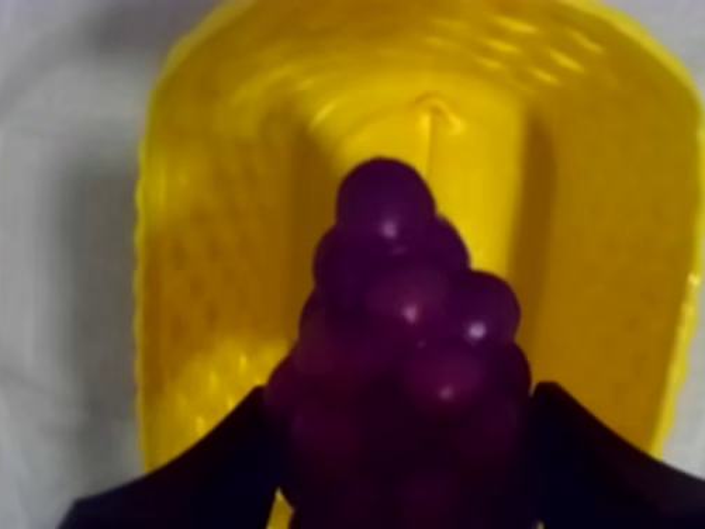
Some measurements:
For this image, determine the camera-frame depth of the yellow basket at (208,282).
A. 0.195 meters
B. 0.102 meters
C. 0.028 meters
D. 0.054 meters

A. 0.195 meters

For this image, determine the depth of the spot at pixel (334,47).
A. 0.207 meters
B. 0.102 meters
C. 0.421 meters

A. 0.207 meters

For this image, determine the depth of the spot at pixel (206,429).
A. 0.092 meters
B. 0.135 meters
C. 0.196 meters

C. 0.196 meters

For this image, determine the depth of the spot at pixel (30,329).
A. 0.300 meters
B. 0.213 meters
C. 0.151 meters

A. 0.300 meters

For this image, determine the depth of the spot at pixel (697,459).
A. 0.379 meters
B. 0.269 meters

B. 0.269 meters

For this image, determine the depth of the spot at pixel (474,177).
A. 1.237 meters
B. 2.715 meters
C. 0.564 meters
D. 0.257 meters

D. 0.257 meters

